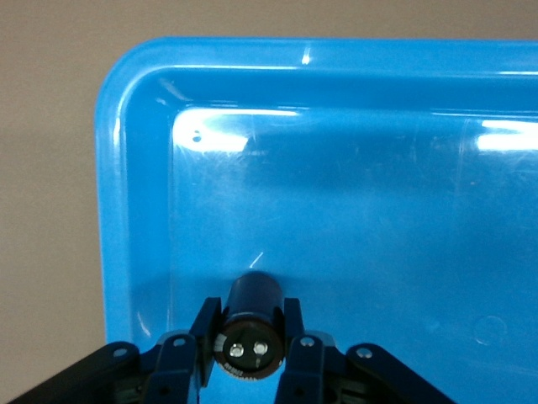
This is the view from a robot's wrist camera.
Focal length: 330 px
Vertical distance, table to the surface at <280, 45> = 32 millimeters
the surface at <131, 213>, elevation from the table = 29 millimeters
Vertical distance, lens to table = 168 millimeters
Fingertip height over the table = 19 millimeters
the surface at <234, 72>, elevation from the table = 28 millimeters
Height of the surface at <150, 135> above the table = 15 millimeters
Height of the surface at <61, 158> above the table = 0 millimeters
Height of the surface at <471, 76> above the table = 28 millimeters
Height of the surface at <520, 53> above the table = 30 millimeters
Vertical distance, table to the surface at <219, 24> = 0 millimeters
